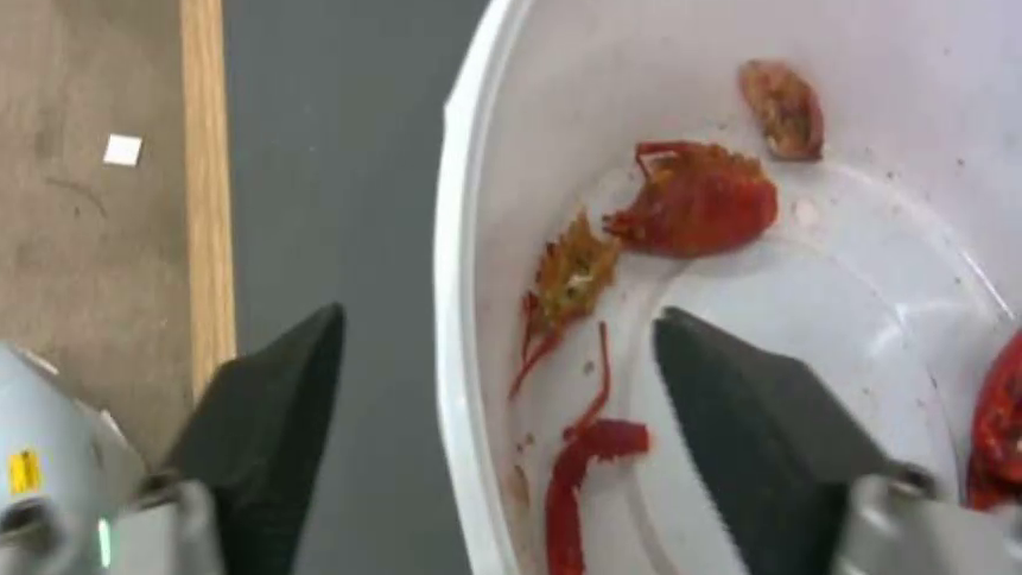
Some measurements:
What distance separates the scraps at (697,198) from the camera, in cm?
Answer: The scraps at (697,198) is at a depth of 19.5 centimetres.
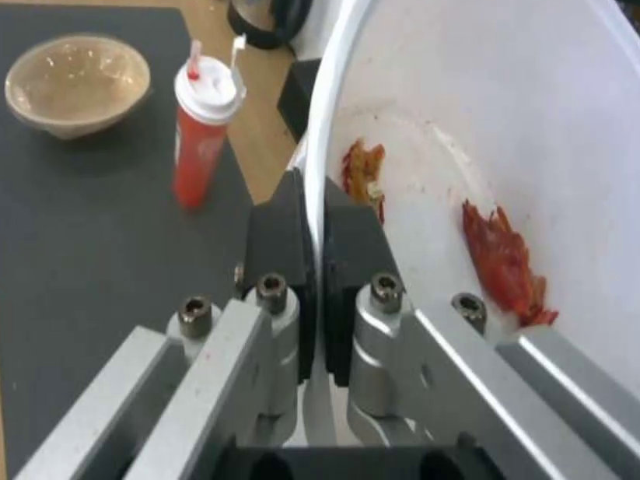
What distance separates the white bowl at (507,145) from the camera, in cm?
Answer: The white bowl at (507,145) is at a depth of 21.6 centimetres.
